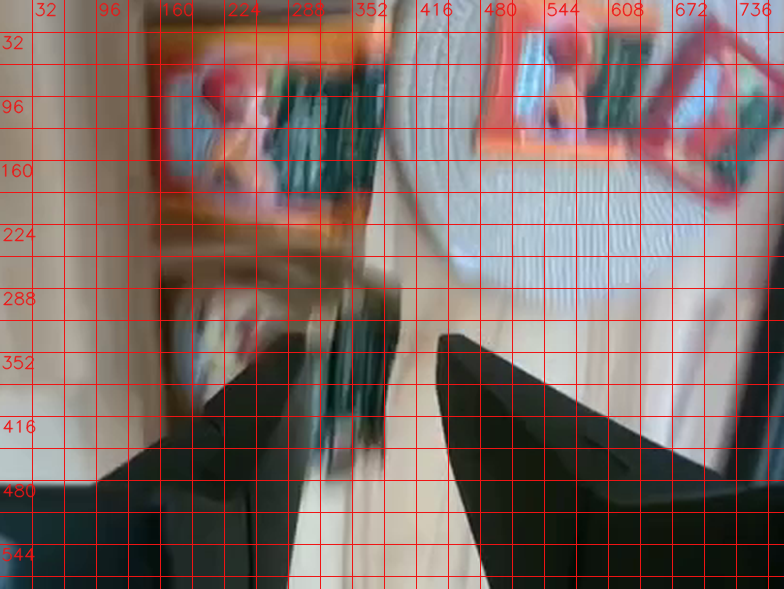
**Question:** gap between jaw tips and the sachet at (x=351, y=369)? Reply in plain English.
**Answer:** My estimate: 10.4 centimetres.

